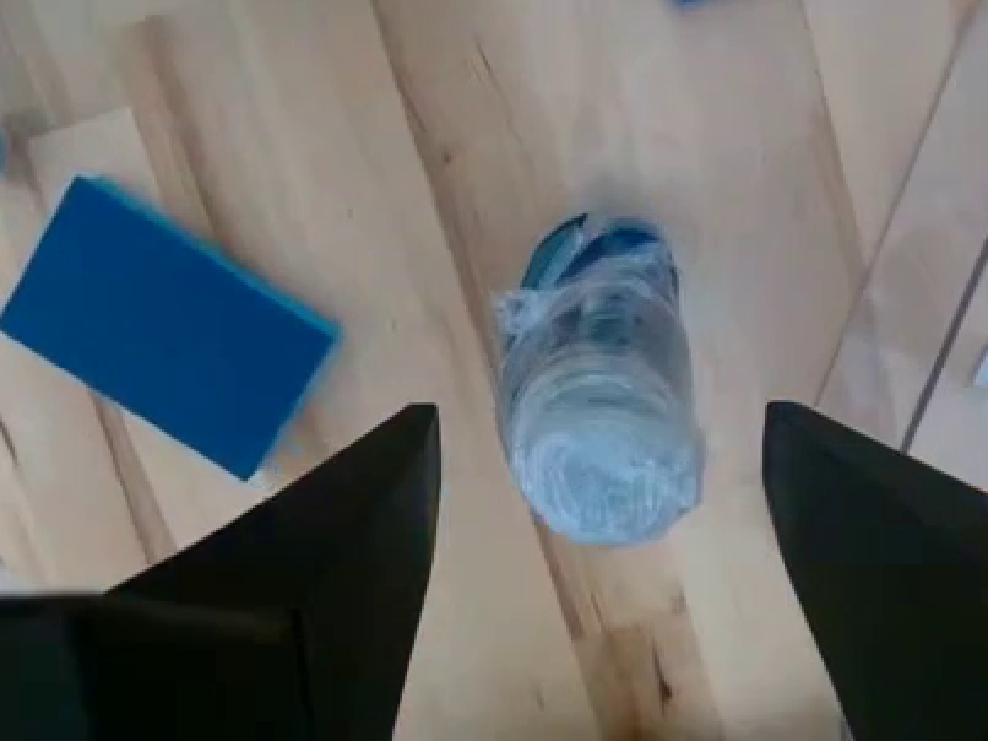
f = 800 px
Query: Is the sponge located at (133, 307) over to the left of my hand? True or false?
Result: true
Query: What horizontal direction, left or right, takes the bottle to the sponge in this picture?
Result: left
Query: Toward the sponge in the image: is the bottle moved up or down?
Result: up
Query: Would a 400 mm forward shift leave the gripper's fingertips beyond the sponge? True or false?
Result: true
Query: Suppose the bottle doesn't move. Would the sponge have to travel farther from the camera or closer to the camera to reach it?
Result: closer
